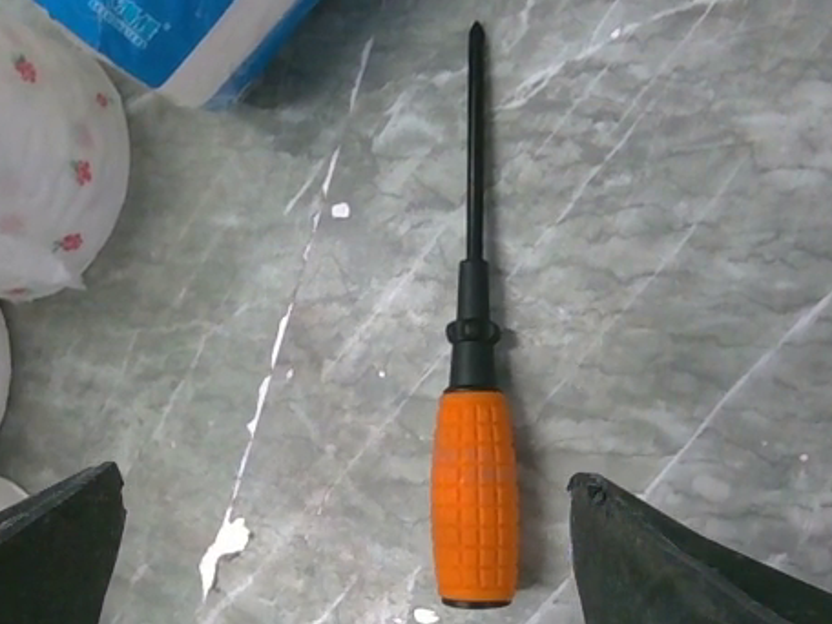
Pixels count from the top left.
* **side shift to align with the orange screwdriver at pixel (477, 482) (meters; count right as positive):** +0.037
